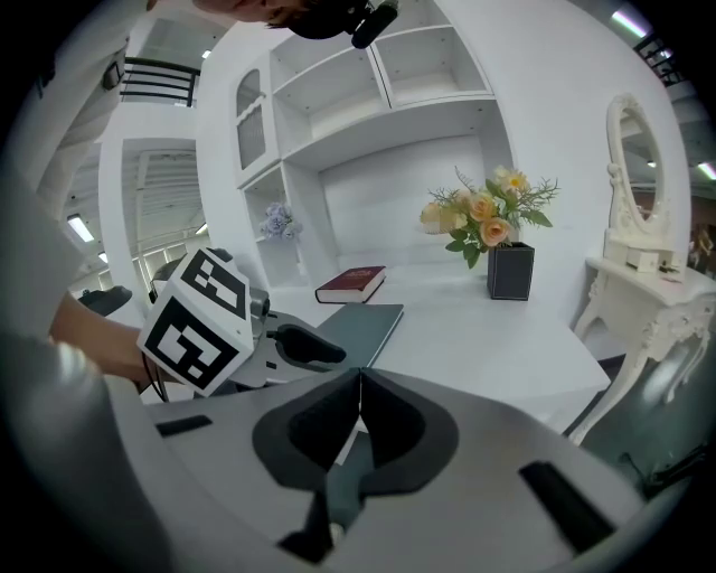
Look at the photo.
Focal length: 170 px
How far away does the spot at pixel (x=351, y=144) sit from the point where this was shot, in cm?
50.4 centimetres
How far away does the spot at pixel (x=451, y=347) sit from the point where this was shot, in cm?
24.2 centimetres
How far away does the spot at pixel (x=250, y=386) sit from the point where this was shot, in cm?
9.7 centimetres
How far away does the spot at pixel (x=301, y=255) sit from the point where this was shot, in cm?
61.9 centimetres
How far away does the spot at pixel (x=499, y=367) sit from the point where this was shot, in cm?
18.0 centimetres
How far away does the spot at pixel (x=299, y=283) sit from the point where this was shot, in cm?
77.3 centimetres
